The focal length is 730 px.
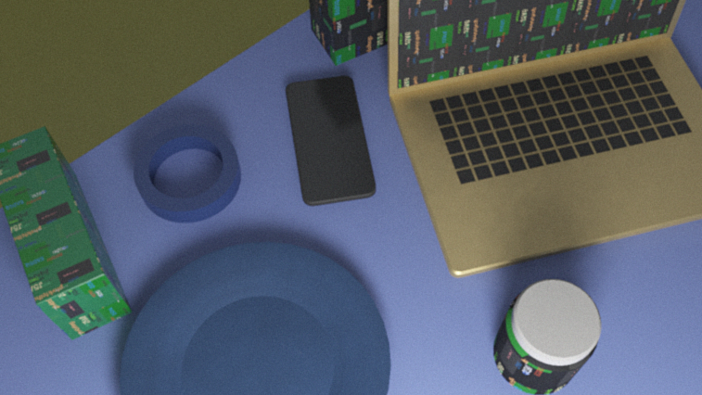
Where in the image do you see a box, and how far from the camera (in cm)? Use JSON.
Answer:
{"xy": [56, 235], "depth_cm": 64.8}

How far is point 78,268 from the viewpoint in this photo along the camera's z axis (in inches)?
24.88

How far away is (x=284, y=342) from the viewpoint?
0.684 metres

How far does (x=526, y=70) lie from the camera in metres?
0.835

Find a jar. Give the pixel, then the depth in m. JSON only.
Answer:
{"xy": [546, 337], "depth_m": 0.587}

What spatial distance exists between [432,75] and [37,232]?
1.415 ft

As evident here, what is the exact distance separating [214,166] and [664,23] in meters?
0.533

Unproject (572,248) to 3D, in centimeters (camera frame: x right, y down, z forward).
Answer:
(22.1, 5.1, 72.7)

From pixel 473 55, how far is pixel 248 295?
13.92 inches

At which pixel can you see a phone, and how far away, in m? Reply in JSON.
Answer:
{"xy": [329, 141], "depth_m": 0.793}

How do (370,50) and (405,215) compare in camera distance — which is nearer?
(405,215)

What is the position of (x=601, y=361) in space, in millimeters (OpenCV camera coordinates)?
(232, 152, 674)

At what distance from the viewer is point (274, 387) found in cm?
66.3

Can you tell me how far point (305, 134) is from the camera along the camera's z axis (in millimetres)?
798

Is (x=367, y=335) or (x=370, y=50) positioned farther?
(x=370, y=50)

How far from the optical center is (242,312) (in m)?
0.699

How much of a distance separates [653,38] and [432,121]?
0.288 m

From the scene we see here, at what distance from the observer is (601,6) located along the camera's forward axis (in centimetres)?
79.1

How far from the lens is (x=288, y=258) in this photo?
71.5 centimetres

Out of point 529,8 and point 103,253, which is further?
point 529,8
